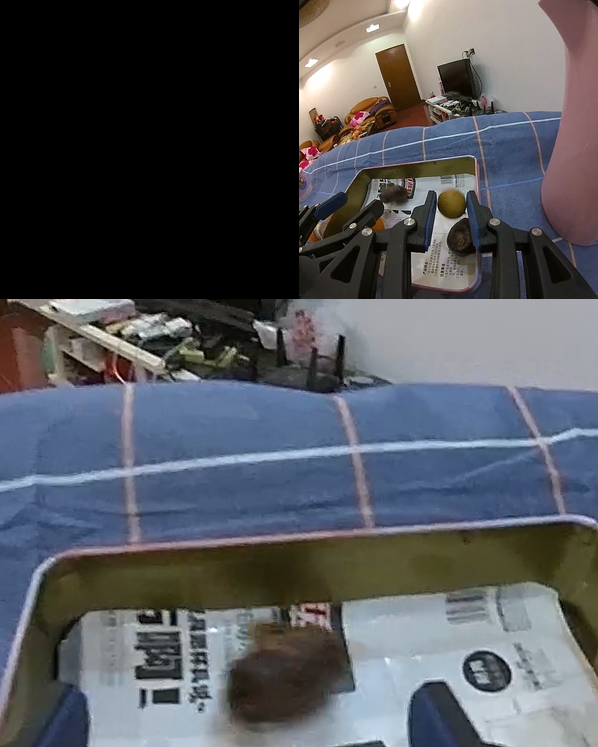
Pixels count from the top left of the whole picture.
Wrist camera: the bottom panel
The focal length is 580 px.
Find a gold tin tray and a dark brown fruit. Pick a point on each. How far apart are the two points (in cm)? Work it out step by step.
Gold tin tray: pixel (320, 550), depth ≈ 18.9 cm
Dark brown fruit: pixel (287, 673), depth ≈ 16.8 cm
Offset in the image plane ≈ 3.8 cm
Depth offset = 18.9 − 16.8 = 2.1 cm
Total distance = √(offset in the image plane² + depth offset²) = √(3.8² + 2.1²) = 4.3 cm
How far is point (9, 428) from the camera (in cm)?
22.9
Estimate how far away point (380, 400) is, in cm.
24.0
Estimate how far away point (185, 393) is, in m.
0.24
